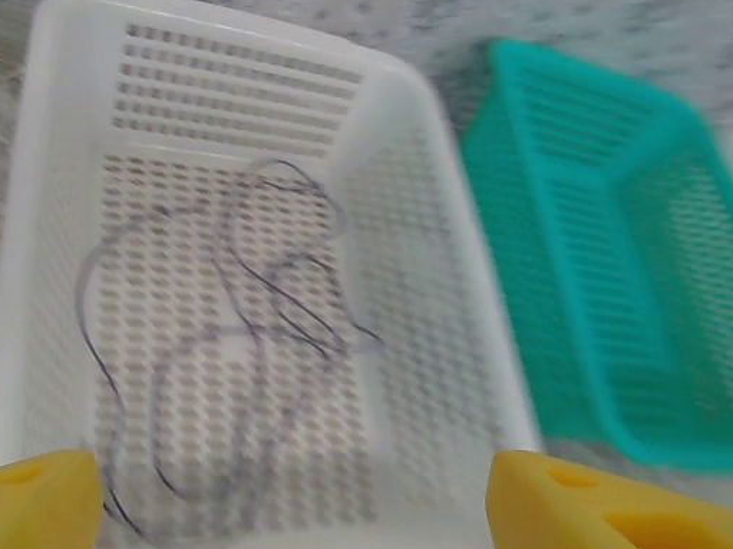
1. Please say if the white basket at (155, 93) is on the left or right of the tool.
My answer: left.
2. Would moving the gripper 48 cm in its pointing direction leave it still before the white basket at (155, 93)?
no
